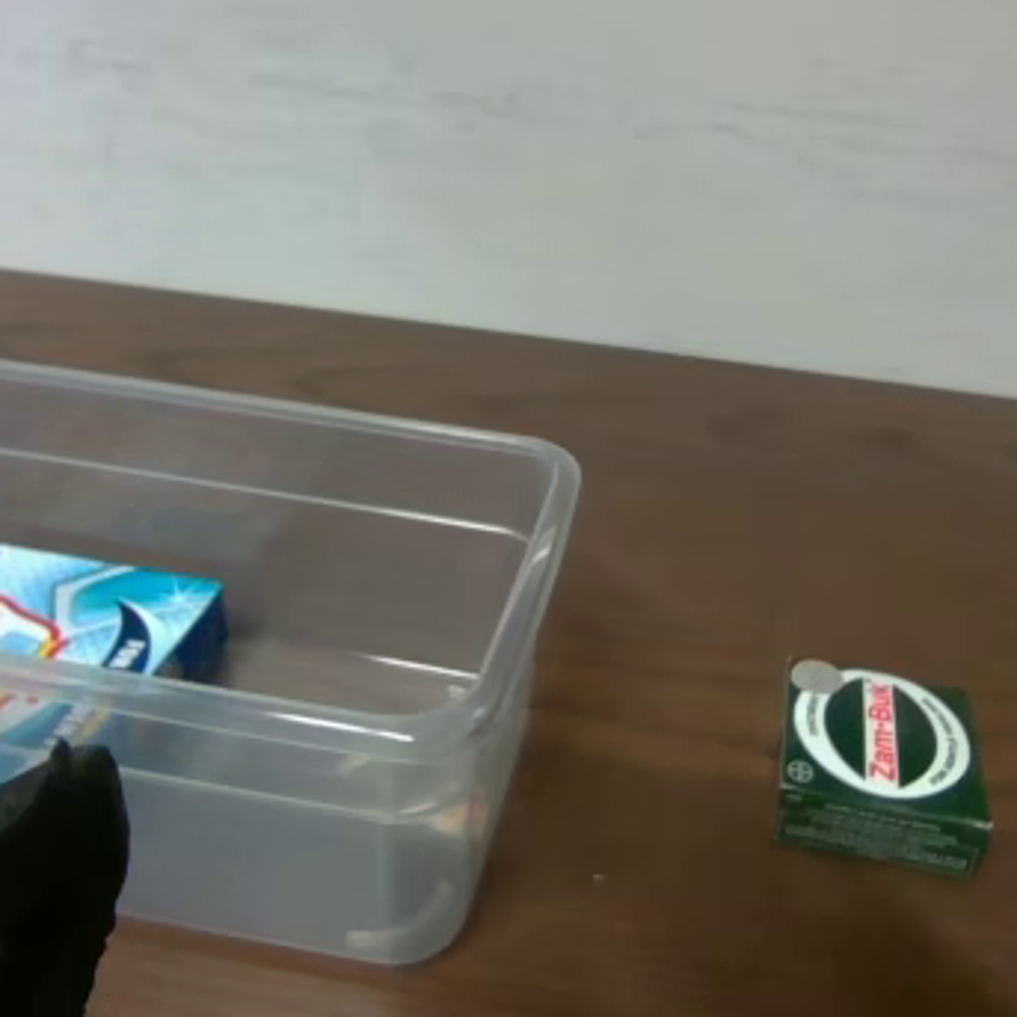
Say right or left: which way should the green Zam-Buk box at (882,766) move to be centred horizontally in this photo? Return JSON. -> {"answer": "left"}
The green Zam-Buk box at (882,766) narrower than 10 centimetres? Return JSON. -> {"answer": true}
